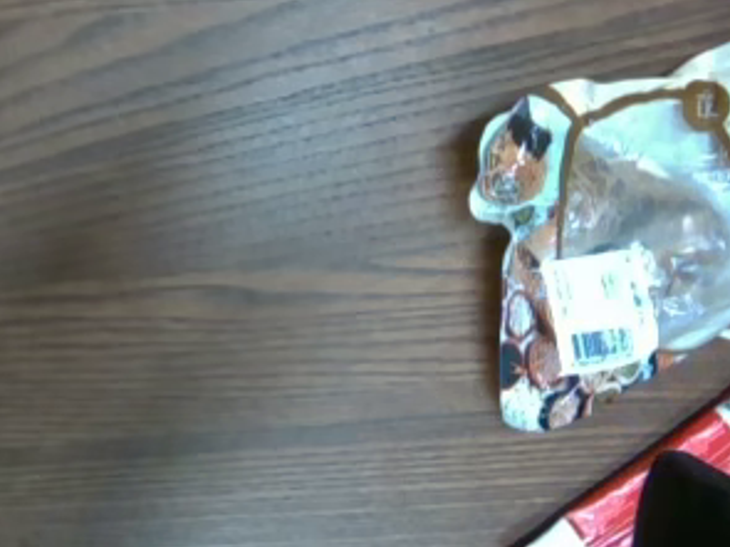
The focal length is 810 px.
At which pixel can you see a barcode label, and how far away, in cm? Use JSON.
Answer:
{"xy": [602, 310], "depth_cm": 36.9}

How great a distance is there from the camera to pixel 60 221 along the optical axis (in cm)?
34.4

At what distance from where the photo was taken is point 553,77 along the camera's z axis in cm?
38.3

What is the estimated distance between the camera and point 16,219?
0.340 meters

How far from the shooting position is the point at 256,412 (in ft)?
1.219

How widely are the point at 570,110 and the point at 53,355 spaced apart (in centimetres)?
25.0

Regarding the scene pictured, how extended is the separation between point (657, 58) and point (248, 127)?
0.188 metres

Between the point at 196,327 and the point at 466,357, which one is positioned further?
the point at 466,357

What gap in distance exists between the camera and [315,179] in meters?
0.366

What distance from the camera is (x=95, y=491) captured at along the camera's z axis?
0.360 metres

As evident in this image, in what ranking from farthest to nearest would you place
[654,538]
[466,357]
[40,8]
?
[466,357], [40,8], [654,538]

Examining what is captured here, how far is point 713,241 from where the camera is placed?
1.248 feet

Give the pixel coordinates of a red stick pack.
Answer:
(699, 436)

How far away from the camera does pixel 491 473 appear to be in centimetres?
39.7

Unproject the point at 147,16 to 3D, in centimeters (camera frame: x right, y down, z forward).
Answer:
(-9.7, -11.5, 34.3)

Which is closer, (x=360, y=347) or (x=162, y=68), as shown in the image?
(x=162, y=68)

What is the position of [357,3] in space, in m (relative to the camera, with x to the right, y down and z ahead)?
(-0.004, -0.122, 0.361)

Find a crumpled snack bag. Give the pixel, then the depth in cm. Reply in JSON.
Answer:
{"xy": [694, 223], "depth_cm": 37.8}

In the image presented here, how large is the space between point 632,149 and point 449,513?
0.182m

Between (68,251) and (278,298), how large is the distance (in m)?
0.098
